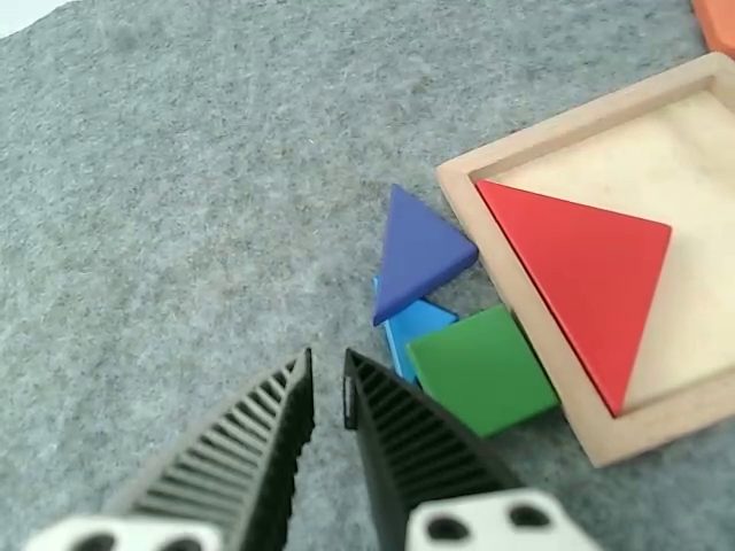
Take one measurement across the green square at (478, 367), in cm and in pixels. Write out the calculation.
Actual span ≈ 3.6 cm
Endpoints: (458, 321), (505, 427)
Span in the image = √((505 - 458)² + (427 - 321)²) = 116 px
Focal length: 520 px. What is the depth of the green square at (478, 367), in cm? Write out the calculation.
Depth = focal length × actual span / span in the image = 520 × 3.6 / 116 = 16.1 cm
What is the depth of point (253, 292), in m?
0.21
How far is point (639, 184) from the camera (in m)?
0.19
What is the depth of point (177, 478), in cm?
8.7
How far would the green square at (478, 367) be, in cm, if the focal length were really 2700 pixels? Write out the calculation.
Depth = focal length × actual span / span in the image = 2700 × 3.6 / 116 = 83.8 cm
